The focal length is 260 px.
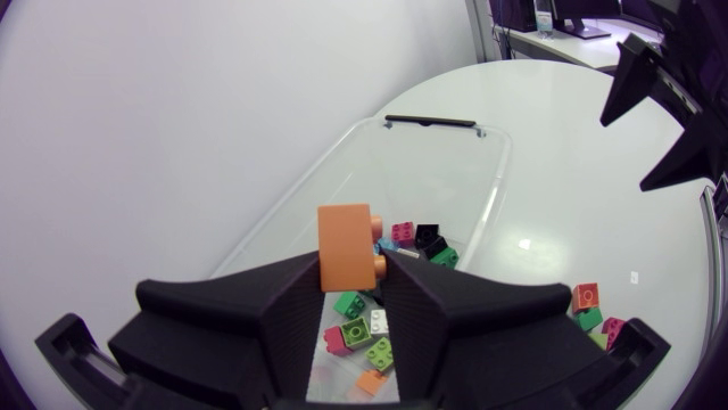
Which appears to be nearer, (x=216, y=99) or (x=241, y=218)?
(x=216, y=99)

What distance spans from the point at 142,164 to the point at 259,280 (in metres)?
0.425

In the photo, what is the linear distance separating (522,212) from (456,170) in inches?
6.26

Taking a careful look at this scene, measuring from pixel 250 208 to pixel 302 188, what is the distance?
294 millimetres

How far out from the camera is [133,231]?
32.4 centimetres

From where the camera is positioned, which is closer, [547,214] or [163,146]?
[547,214]

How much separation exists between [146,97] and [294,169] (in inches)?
13.83

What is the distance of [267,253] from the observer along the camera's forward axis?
238 mm

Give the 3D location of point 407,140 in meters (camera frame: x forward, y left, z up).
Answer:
(0.285, -0.062, 0.051)

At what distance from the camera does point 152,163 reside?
1.113 feet

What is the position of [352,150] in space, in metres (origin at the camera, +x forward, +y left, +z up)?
(0.303, 0.001, 0.041)

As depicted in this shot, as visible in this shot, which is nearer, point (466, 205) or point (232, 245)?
point (466, 205)

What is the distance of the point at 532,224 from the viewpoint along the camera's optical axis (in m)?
0.303

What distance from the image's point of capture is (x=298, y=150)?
56.5 centimetres

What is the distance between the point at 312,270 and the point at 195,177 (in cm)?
42.8

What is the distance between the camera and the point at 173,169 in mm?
370

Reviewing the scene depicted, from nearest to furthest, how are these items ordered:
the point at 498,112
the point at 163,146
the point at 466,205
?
the point at 466,205
the point at 163,146
the point at 498,112

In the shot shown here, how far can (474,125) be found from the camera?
22.5 centimetres

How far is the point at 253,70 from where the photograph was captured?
1.444 ft

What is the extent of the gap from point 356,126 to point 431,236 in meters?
0.174

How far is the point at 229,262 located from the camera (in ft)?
0.694

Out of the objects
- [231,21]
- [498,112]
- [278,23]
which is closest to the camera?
[231,21]

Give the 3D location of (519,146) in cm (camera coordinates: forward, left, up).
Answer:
(41.8, -31.9, 7.6)
